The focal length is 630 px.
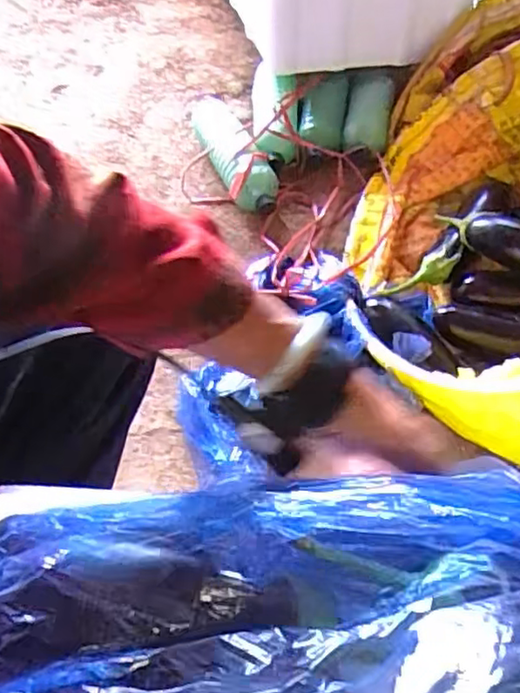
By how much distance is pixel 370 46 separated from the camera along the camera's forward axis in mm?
1221

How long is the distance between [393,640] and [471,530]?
0.077 m

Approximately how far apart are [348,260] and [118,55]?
68.4 centimetres

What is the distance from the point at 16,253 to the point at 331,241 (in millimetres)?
707

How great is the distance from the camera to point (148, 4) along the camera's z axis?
4.087 feet

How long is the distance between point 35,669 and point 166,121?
0.940m

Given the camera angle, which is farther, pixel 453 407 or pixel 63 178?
pixel 453 407

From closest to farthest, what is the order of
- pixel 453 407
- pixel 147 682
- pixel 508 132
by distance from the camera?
1. pixel 147 682
2. pixel 453 407
3. pixel 508 132

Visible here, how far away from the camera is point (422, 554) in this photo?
1.113 feet

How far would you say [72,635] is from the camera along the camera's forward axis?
1.062 feet

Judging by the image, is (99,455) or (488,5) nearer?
(99,455)

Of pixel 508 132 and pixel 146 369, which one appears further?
pixel 508 132

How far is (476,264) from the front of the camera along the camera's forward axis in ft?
2.805

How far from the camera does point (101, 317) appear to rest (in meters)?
0.360

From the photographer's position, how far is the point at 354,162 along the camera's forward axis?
3.323 feet

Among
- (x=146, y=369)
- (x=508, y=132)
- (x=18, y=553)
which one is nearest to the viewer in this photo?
(x=18, y=553)

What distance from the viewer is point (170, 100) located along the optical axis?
1111mm

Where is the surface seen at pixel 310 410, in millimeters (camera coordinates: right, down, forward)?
(32, 41, 402)

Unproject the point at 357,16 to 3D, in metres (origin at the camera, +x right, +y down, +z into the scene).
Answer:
(0.177, -0.600, 1.120)

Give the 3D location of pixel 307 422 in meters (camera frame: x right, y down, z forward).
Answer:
(0.031, 0.049, 0.406)

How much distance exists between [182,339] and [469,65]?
0.871 metres

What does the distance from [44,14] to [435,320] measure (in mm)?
1031

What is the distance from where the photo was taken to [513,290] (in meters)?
0.830
